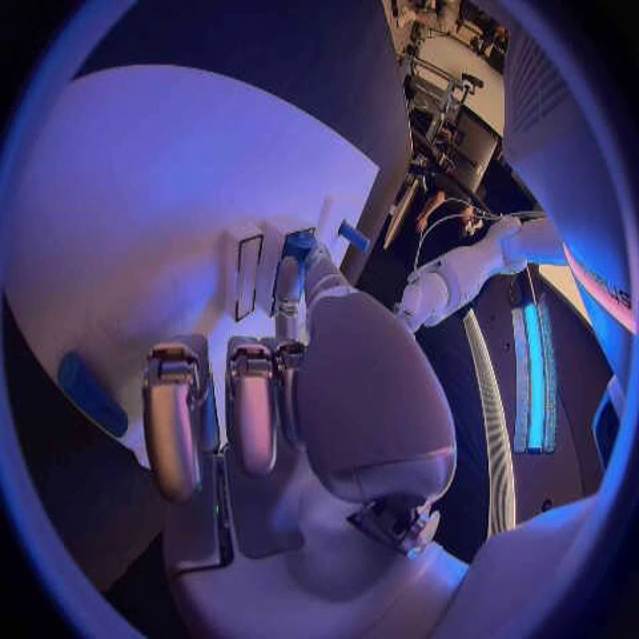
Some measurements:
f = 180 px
Comparing pixel (305,226) and pixel (245,225), the more distant object is pixel (305,226).
Looking through the camera, pixel (242,248) is about 97 mm away.
The camera is separated from pixel (254,237) by 102 mm.
From the lens, pixel (196,269) is about 87 mm away.
The camera sees pixel (204,260) at a depth of 89 mm.
